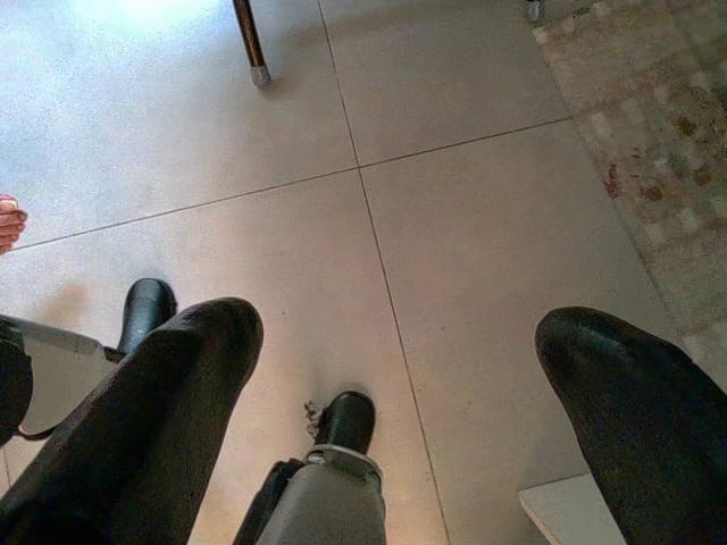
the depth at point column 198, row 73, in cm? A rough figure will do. around 67 cm
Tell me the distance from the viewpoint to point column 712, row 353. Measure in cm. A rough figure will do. around 63 cm
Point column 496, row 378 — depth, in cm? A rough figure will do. around 63 cm
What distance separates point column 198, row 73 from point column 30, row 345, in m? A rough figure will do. around 0.50 m
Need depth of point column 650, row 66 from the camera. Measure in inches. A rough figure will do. around 26 in
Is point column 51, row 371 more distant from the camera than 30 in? no
